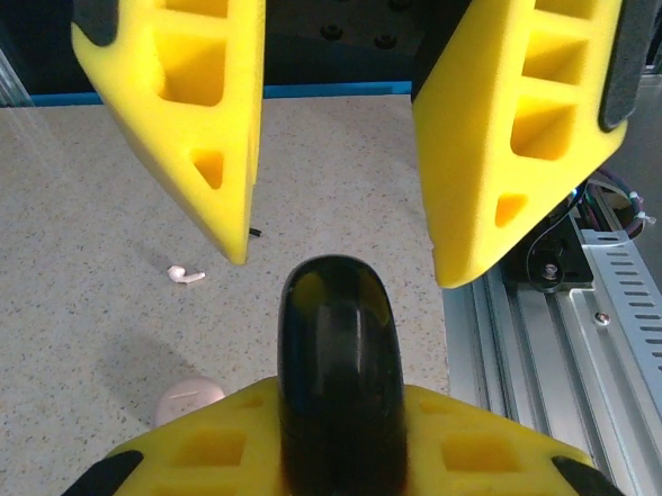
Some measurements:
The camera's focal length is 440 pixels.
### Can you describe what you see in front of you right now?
I'm looking down past my gripper's fingers at a pale speckled work surface. A small earbud, a rounded pinkish object and a little dark piece are lying on it. Metal framing with some wiring runs along the right side.

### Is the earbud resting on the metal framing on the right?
No, the earbud is lying on the speckled surface, over on the left.

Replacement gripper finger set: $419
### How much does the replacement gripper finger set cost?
$419

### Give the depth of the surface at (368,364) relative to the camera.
It's 6.2 cm away.

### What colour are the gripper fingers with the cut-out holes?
They are bright yellow.

